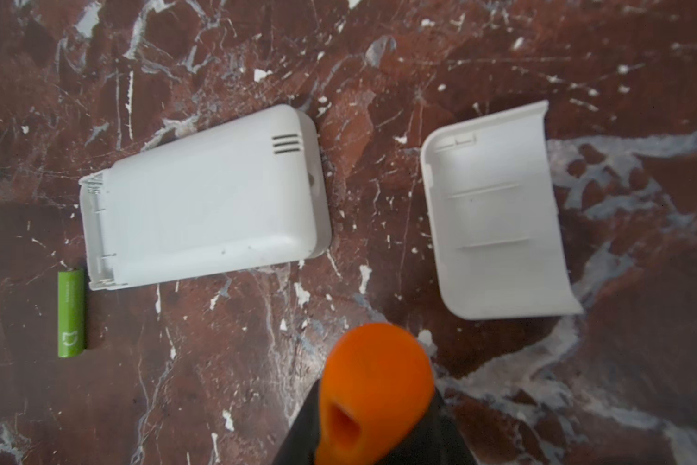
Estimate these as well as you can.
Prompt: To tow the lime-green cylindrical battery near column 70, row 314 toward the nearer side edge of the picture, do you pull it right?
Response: No

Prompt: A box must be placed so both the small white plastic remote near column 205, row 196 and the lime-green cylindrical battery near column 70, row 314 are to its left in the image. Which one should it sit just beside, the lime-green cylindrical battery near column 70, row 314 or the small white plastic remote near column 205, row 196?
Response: The small white plastic remote

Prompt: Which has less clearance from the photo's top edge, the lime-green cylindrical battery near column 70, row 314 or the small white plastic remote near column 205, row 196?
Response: The small white plastic remote

